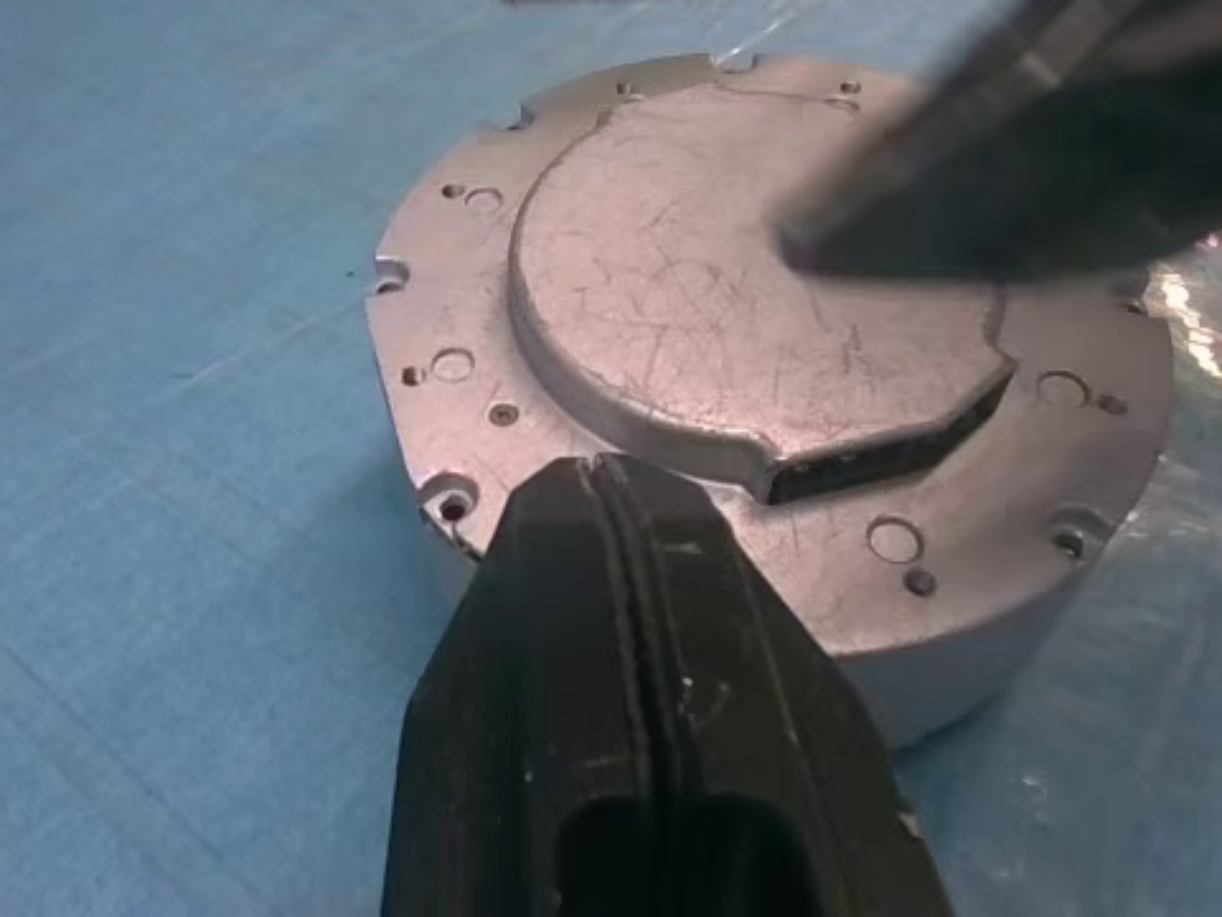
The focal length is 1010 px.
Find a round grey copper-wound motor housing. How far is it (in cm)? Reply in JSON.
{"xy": [920, 453], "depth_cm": 10.2}
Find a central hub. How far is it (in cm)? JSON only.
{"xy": [722, 364], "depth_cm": 10.8}
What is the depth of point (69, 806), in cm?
12.5
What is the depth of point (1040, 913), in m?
0.11
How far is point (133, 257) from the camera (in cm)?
21.2
